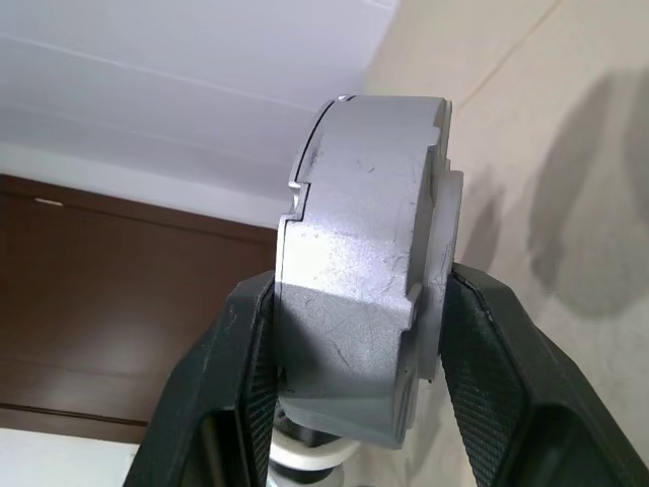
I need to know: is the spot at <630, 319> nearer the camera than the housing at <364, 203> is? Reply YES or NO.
NO
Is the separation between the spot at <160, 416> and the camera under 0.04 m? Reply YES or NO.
NO
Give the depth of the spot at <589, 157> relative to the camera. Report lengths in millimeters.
Roughly 174 mm
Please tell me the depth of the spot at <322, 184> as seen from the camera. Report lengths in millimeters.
Roughly 87 mm
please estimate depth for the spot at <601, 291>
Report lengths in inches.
Roughly 6 in
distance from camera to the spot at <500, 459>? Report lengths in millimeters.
Roughly 65 mm
